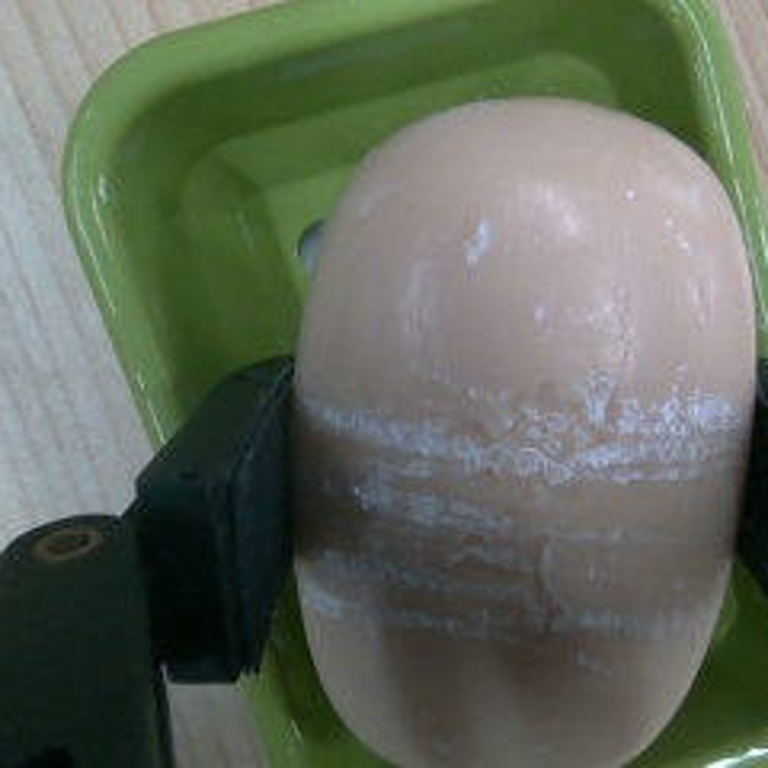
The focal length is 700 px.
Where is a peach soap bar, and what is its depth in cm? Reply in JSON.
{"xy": [529, 401], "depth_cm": 7.5}
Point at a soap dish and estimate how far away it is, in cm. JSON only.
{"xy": [136, 177], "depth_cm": 9.8}
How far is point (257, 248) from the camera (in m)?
0.12
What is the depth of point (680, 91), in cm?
9.6
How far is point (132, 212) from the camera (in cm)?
9.7
